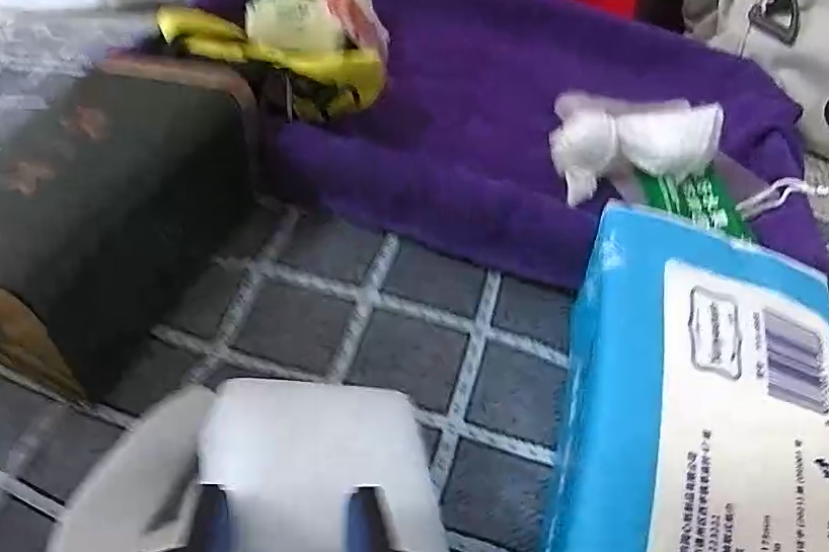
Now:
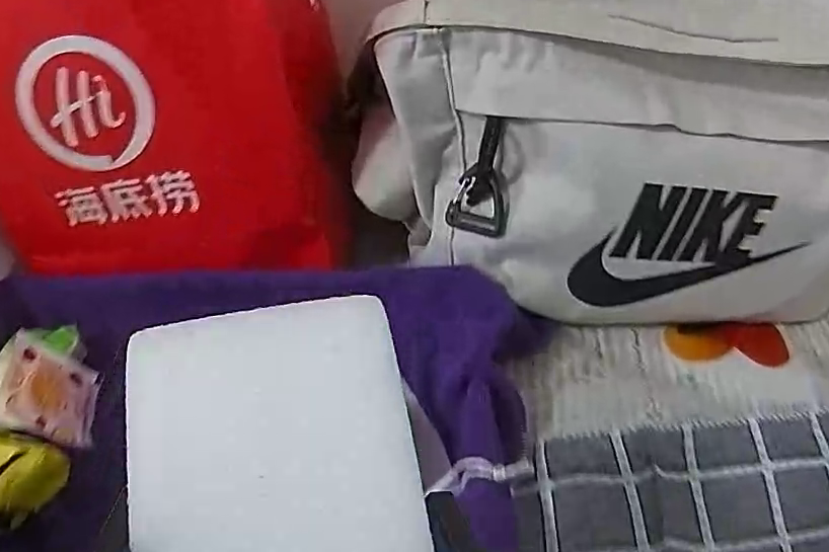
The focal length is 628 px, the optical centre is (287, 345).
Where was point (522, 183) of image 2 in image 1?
[812, 13]
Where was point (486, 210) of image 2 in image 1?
[783, 21]
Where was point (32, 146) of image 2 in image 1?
out of view
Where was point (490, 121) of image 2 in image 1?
out of view
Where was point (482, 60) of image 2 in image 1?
out of view
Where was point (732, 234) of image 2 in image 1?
out of view
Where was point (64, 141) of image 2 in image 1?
out of view
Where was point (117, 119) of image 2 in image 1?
out of view
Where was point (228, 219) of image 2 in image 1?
out of view
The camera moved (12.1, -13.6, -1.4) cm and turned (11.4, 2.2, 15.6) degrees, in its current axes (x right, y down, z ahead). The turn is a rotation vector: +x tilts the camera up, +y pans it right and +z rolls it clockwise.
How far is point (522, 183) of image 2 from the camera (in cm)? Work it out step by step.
Same point in image 1: (812, 13)
Lens distortion: too large to triangulate
Estimated depth ≈ 28.7 cm
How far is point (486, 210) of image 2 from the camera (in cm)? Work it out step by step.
Same point in image 1: (783, 21)
Lens distortion: too large to triangulate
Estimated depth ≈ 30.5 cm
